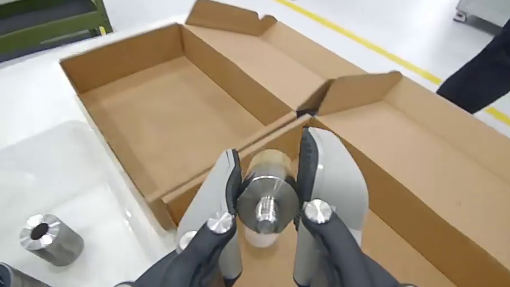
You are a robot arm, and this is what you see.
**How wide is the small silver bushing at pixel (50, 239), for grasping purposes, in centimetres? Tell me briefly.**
3.9cm, roughly.

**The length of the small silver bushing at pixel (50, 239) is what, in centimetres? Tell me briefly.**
Probably 6.2cm.

